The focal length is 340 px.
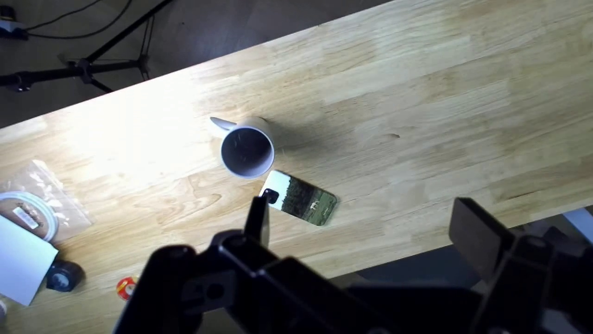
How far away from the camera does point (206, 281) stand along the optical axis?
0.364ft

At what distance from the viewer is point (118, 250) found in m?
0.72

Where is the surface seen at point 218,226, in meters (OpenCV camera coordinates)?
(-0.166, 0.119, 0.708)

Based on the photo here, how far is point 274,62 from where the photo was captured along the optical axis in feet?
1.98

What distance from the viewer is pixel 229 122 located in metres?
0.58

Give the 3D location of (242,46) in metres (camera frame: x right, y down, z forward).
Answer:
(-0.207, -0.460, 1.269)

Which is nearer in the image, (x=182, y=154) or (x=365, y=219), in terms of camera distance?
(x=182, y=154)

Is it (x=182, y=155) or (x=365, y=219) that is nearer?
(x=182, y=155)

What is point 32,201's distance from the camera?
26.06 inches

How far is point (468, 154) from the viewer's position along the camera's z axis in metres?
0.68

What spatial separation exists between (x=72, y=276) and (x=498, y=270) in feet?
2.67

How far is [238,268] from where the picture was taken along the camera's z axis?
0.344ft

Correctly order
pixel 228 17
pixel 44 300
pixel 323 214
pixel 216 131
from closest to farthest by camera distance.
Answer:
pixel 216 131, pixel 323 214, pixel 44 300, pixel 228 17

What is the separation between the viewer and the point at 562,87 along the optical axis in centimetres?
64.0

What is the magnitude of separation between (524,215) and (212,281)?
808mm

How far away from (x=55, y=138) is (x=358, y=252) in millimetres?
641

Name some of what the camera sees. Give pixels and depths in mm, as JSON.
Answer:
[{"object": "phone", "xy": [300, 198], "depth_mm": 686}, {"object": "mug", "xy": [248, 152], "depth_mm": 640}]

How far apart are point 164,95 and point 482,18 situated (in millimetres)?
578
